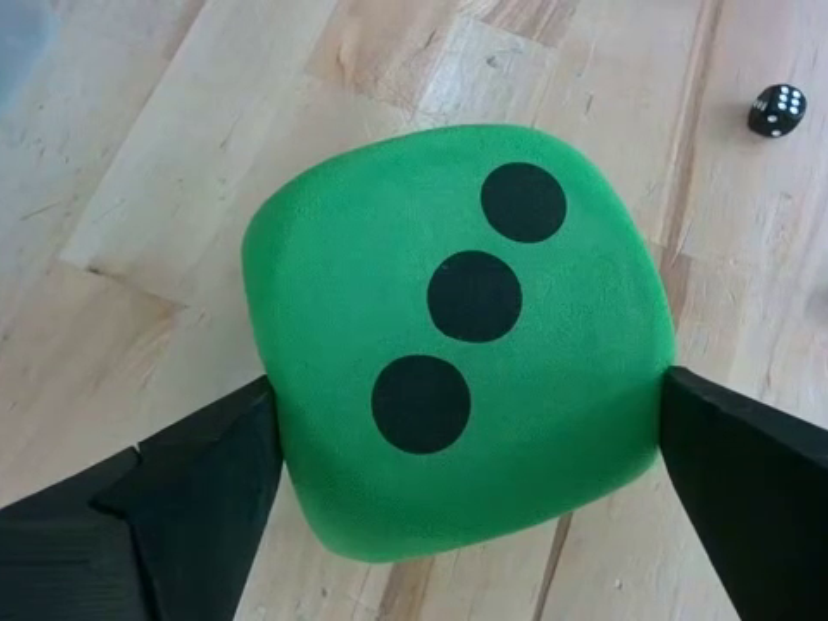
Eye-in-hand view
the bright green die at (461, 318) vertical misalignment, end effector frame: up 1.8 centimetres
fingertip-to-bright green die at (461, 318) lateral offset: left 0.5 centimetres
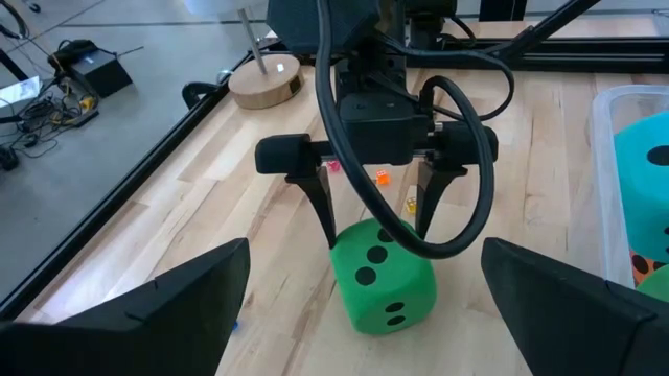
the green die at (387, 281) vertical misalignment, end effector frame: down 10.3 centimetres
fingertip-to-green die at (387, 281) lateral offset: right 2.9 centimetres
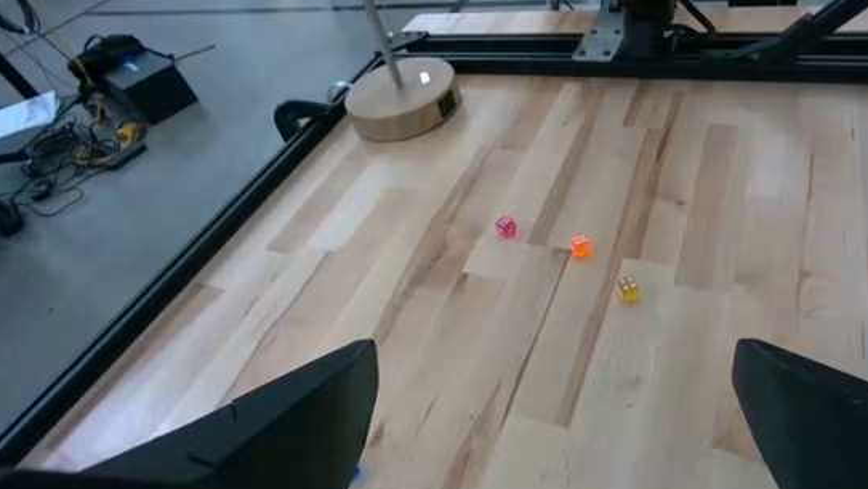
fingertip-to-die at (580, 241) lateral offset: right 4.7 centimetres
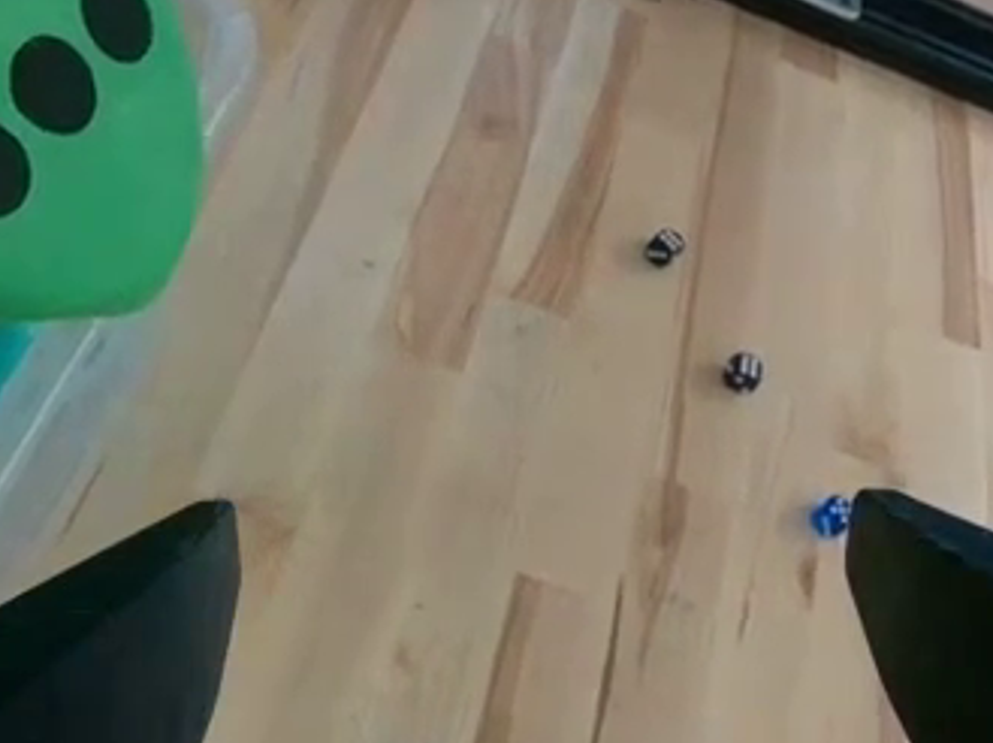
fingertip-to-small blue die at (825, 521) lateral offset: right 14.7 centimetres
